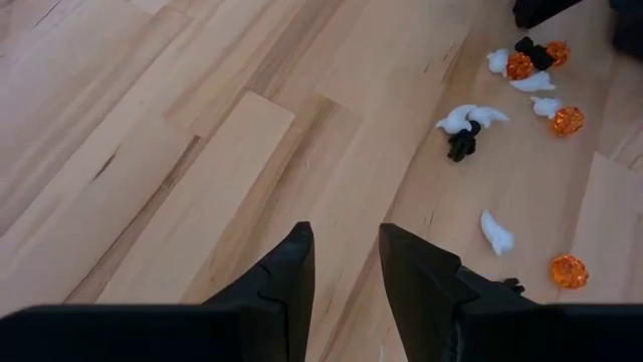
* **fingertip approach distance the white ghost @ (498, 236) (cm):** 10.8
* **the white ghost @ (498, 236) lateral offset from jaws (cm; positive means right):** +11.5
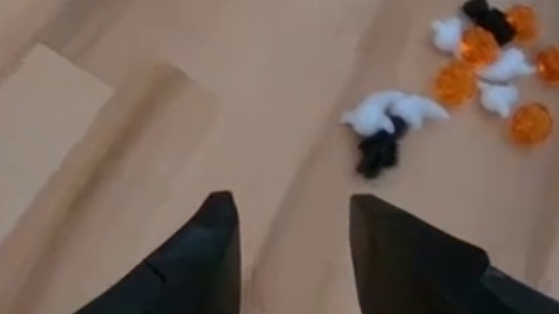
* **fingertip approach distance the white ghost @ (511, 65) (cm):** 21.5
* **the white ghost @ (511, 65) lateral offset from jaws (cm; use signs: + is right):** +13.7
